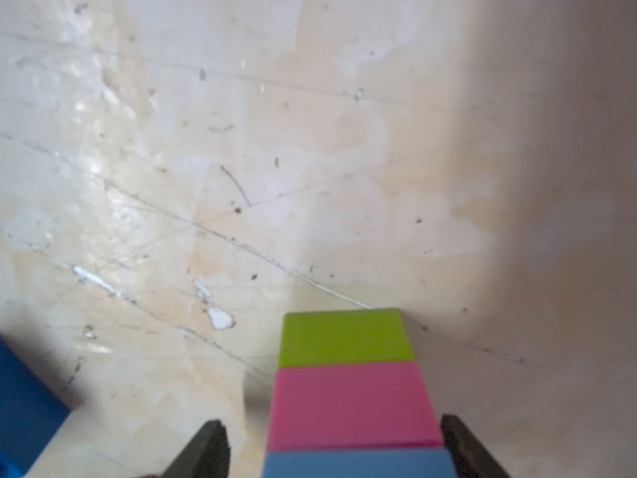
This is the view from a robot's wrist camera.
- I'm curious, is the pink brick at (x=343, y=406) narrower than 32mm? Return a boolean.
- true
- Please state how far the pink brick at (x=343, y=406) has to travel left/right, up/down and forward/back, in directions relative to the camera, to get to the lime green brick at (x=353, y=337).
- 3mm right, 8mm up, 18mm forward
